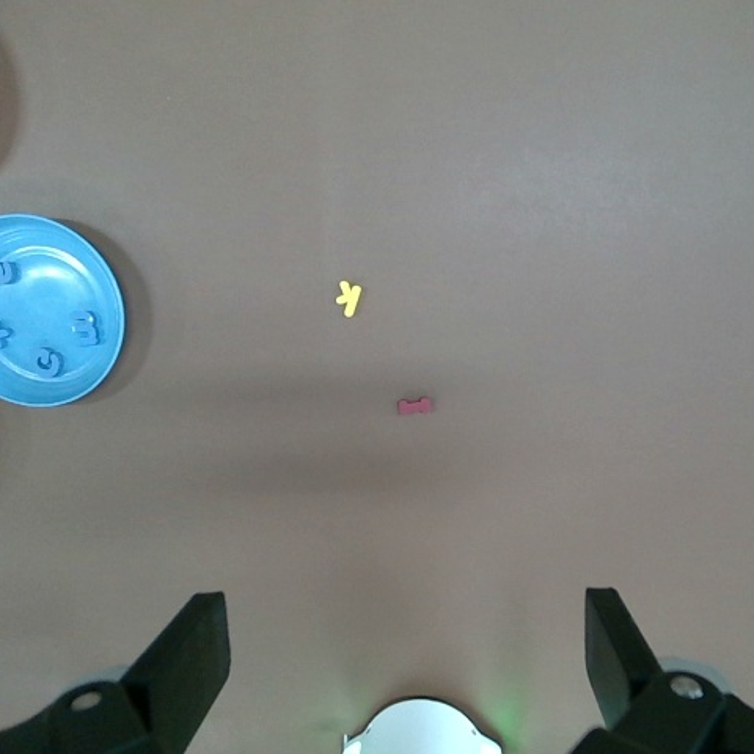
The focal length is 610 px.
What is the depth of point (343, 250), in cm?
62.5
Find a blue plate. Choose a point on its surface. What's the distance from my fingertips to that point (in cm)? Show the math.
Where the fingertips would meet: pixel (406, 600), depth ~ 16.4 cm
Blue plate: pixel (27, 252), depth ~ 63.0 cm
Forward = object depth - fingertip depth = 63.0 - 16.4 = 46.6 cm
Right of the fingertips ~ -42.7 cm
Down from the fingertips ~ -19.3 cm
Distance = sqrt(forward**2 + right**2 + down**2) = sqrt(46.6**2 + (-42.7)**2 + (-19.3)**2) = 66.1 cm
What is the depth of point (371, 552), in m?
0.69
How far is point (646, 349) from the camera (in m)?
0.63
